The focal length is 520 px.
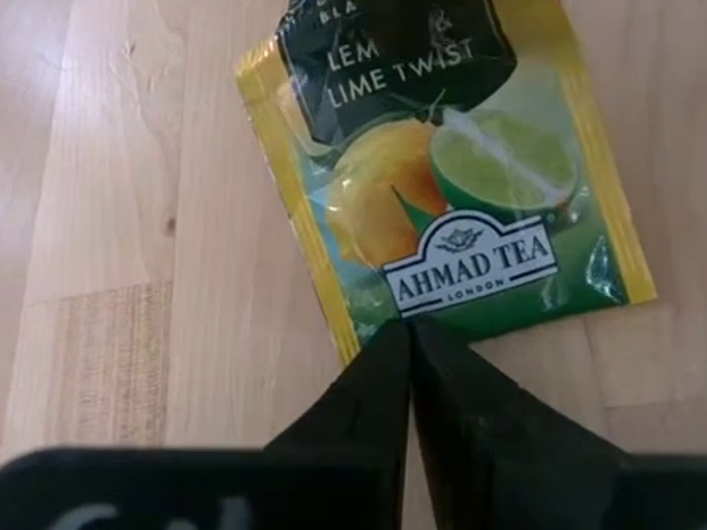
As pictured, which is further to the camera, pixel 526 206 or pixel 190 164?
pixel 190 164

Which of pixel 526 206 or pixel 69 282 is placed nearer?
pixel 526 206

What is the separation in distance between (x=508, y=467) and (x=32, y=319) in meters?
0.113

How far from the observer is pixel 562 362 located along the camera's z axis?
3.45 inches

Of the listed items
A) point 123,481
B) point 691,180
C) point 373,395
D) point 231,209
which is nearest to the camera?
point 123,481

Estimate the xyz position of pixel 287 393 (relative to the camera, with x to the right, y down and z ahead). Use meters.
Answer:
(-0.013, 0.025, 0.100)

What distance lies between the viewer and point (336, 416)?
0.066 metres

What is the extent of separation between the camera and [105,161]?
13.2 centimetres

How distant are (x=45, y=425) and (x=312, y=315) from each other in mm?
63

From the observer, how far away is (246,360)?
10.4 cm

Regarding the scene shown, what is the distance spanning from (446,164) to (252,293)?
0.155ft

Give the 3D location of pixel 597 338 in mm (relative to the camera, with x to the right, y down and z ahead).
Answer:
(42, 13, 87)

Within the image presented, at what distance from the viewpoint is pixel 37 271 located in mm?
125

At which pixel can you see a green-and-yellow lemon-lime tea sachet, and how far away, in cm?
(445, 182), 10.0 cm

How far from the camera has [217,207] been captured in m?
0.118

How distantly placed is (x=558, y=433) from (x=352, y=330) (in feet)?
0.150

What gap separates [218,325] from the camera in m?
0.108

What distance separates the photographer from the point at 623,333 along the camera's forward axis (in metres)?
0.086
